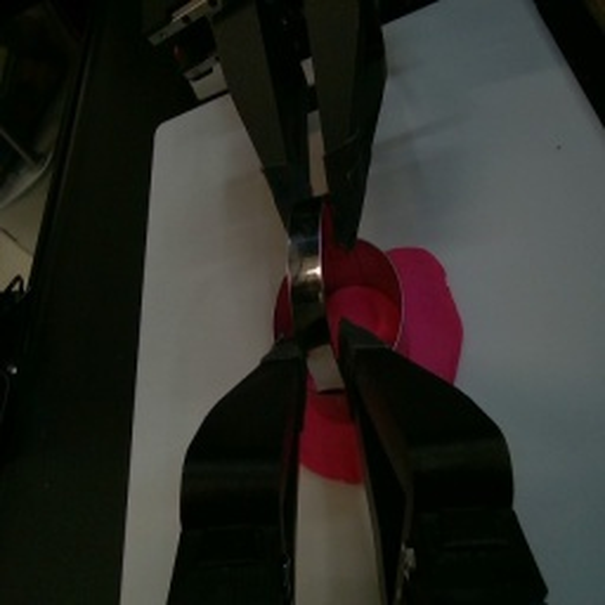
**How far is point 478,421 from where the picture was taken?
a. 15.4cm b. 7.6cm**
b. 7.6cm

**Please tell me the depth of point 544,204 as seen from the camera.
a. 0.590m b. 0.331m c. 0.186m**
c. 0.186m

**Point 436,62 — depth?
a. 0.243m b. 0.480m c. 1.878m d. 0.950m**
a. 0.243m

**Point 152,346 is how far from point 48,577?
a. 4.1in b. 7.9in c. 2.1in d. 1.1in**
a. 4.1in

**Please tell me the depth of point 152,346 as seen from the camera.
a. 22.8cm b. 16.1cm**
a. 22.8cm

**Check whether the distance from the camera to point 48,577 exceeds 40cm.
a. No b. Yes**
a. No

